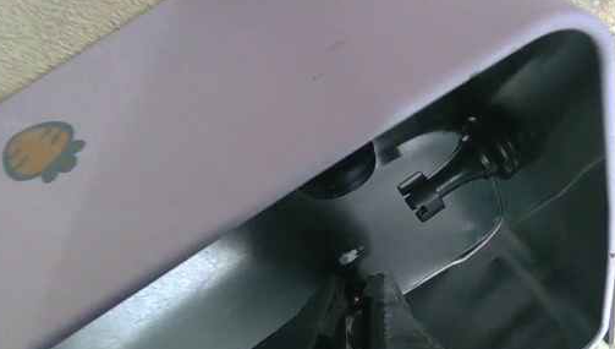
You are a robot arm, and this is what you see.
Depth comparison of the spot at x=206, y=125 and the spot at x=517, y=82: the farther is the spot at x=517, y=82.
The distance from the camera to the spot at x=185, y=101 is seven centimetres.
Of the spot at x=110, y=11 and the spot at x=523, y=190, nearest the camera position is the spot at x=110, y=11.
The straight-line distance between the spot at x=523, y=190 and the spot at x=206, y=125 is nine centimetres.
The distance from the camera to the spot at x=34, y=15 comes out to nine centimetres.
